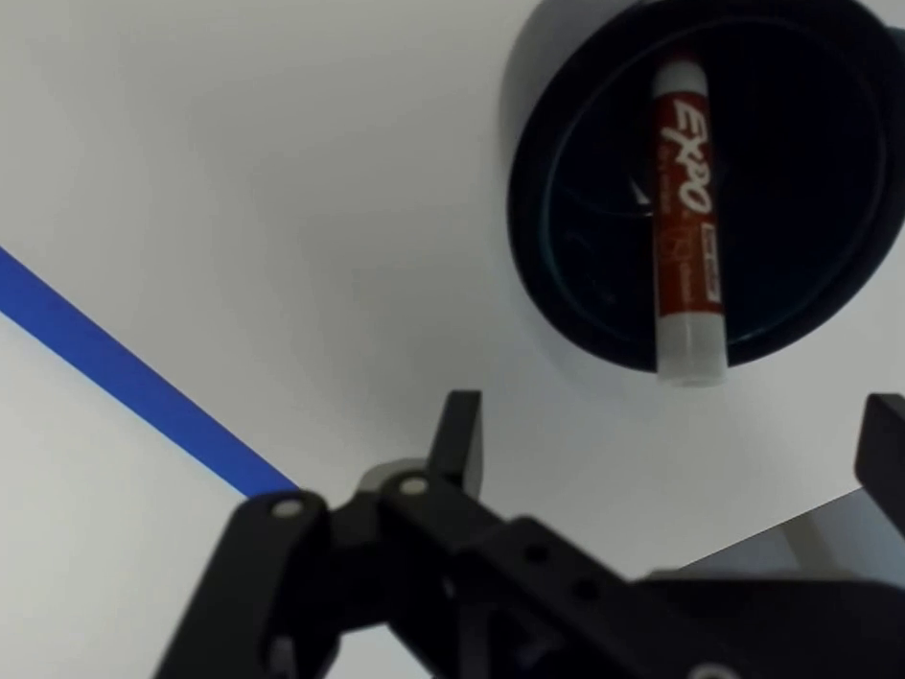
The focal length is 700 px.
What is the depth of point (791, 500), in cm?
37.2
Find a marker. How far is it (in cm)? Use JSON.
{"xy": [693, 363], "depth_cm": 17.8}
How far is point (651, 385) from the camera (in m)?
0.316
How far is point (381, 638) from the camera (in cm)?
40.7
